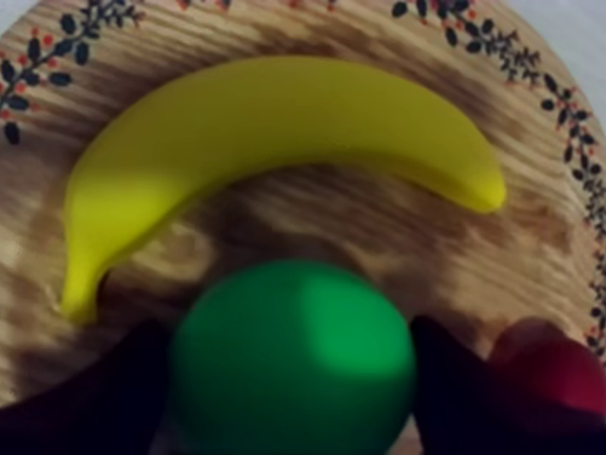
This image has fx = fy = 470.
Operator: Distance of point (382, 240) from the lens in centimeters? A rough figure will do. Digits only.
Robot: 17
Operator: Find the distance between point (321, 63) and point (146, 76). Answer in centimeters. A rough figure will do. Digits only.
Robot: 6
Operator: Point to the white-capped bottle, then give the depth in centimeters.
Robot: White-capped bottle not visible
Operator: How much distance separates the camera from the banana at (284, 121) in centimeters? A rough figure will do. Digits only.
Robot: 13
